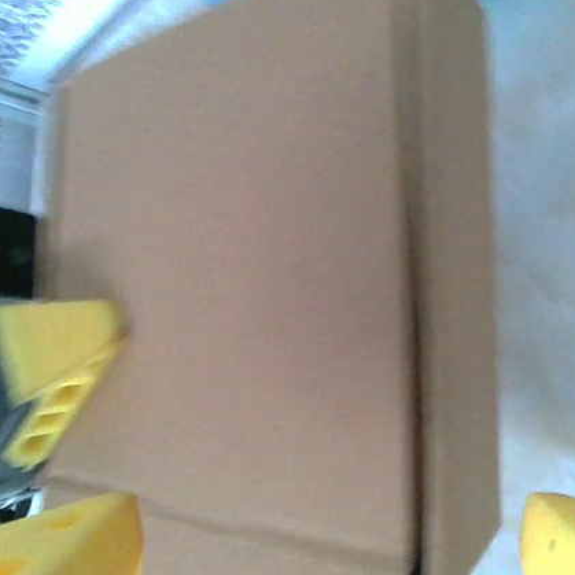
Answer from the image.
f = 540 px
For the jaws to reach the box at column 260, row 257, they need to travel 1.9 cm left, 2.3 cm up and 7.0 cm forward.
